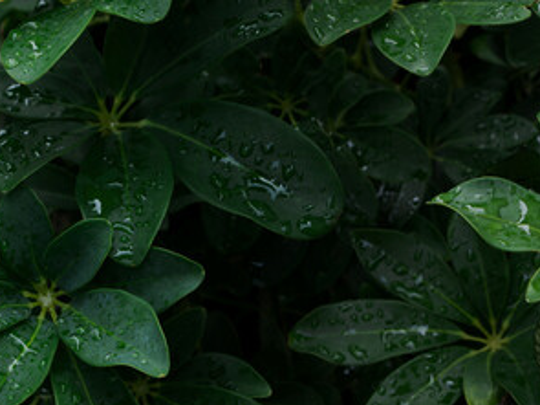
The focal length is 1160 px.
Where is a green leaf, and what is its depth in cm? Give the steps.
Position in the image: (253, 167)
Edges: (160, 116), (337, 215)
Span in the image = √((337 − 160)² + (215 − 116)²) = 203 px
Physical span ≈ 12.1 cm
Depth = focal length × physical span ÷ span in the image = 1160 × 12.1 ÷ 203 = 69.1 cm
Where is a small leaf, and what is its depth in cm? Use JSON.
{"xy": [526, 220], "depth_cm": 61.3}
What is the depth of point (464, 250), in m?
0.727
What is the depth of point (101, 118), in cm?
74.3
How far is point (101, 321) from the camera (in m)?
0.661
